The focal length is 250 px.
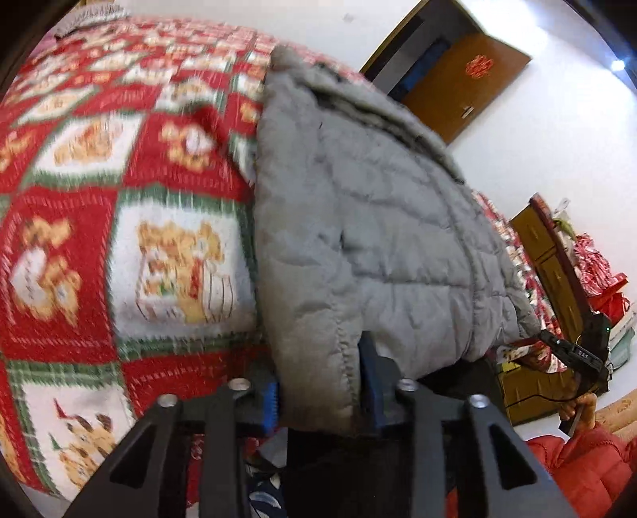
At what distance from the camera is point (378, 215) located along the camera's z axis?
19.4 centimetres

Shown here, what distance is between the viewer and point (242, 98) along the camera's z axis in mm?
214

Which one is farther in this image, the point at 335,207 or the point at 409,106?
the point at 409,106

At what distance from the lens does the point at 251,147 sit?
0.173m

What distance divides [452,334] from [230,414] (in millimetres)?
193

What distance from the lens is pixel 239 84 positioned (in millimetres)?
235

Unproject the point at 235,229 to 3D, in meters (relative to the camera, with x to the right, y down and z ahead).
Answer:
(-0.050, -0.026, 0.138)

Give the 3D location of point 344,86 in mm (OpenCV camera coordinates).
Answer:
(37, -295, 303)

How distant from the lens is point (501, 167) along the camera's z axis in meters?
1.540

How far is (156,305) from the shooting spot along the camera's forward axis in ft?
0.316

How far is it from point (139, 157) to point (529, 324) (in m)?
0.507

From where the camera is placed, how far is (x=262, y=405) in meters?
0.071

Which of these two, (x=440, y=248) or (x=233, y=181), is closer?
(x=233, y=181)

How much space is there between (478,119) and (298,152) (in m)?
2.607

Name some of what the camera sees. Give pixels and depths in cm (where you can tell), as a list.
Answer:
- grey quilted puffer jacket [378, 223]: 18.8 cm
- wooden door [466, 79]

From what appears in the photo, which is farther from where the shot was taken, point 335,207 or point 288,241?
point 335,207

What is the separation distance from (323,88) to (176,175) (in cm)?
24.7

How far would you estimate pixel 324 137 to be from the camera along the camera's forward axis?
0.718 feet
